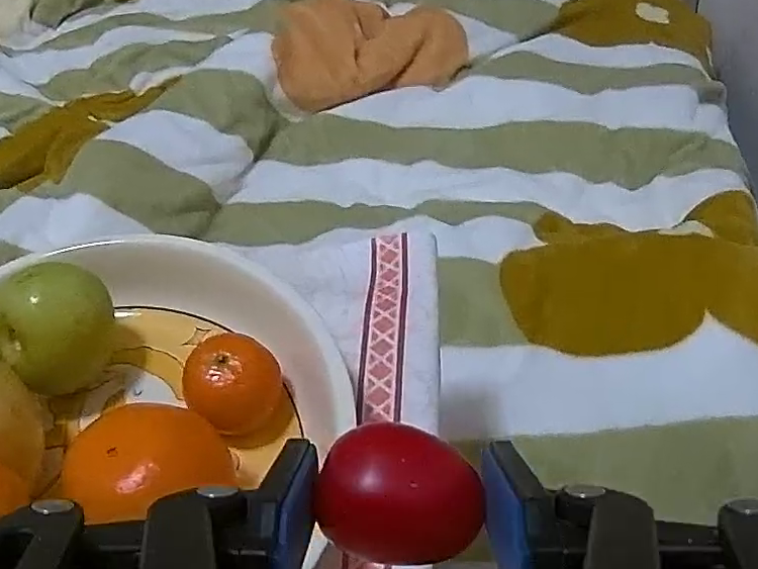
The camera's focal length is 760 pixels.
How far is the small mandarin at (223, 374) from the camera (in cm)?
28.1
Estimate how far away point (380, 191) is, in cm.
69.2
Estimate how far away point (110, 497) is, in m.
0.21
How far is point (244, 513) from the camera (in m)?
0.10
